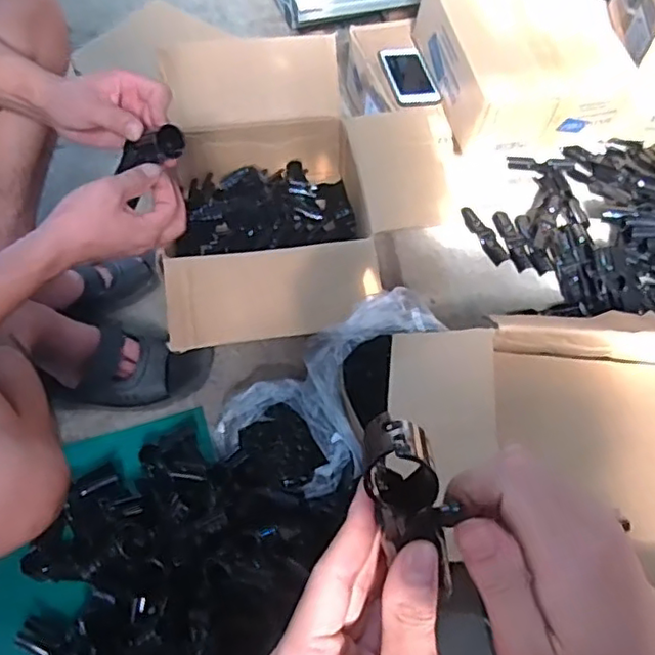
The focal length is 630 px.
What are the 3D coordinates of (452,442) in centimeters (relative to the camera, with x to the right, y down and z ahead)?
(15.0, 13.7, 75.3)

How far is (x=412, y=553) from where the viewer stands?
0.27m

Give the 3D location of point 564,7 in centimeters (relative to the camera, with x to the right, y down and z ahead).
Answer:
(39.5, -53.3, 105.3)

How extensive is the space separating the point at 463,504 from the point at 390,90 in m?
0.97

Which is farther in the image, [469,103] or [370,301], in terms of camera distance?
[469,103]

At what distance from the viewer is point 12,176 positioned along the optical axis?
2.682 feet

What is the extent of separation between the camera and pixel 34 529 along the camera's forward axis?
0.52m

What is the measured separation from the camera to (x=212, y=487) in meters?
0.79

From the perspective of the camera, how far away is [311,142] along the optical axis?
44.34 inches

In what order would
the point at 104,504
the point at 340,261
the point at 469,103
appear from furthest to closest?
the point at 469,103, the point at 340,261, the point at 104,504

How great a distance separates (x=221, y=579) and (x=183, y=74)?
79.4 centimetres

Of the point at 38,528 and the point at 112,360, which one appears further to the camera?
the point at 112,360

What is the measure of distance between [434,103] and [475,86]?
14.4cm

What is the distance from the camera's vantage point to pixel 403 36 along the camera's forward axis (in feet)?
3.94

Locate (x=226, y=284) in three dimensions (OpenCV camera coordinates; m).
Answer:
(-0.141, -0.061, 0.884)

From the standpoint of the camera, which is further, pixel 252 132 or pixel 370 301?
pixel 252 132

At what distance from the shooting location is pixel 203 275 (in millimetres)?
887

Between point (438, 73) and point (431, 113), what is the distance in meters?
0.07

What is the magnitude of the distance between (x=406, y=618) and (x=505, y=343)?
2.133 ft

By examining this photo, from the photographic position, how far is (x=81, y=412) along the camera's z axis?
0.90 meters

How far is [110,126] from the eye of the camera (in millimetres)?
627

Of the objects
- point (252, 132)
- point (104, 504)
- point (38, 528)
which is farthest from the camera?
point (252, 132)

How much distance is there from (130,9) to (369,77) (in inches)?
26.67
